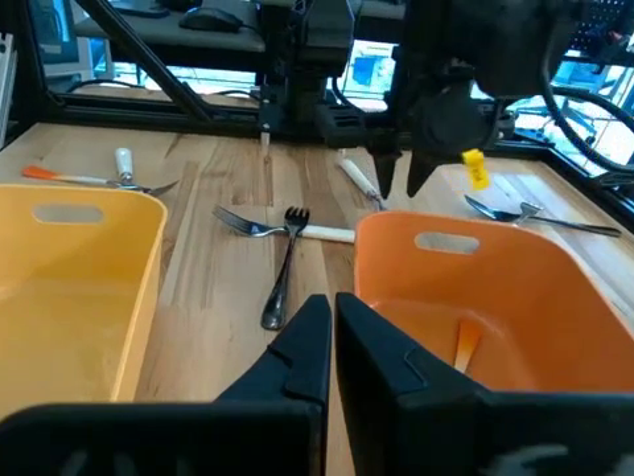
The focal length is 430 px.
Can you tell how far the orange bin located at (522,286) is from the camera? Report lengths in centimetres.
32.5 centimetres
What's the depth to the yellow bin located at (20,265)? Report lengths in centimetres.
29.4 centimetres
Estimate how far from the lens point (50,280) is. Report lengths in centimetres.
30.4 centimetres
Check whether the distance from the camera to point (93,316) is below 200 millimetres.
No
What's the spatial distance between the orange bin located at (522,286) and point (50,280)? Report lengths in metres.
0.348 metres
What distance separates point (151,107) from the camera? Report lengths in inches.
23.4 inches
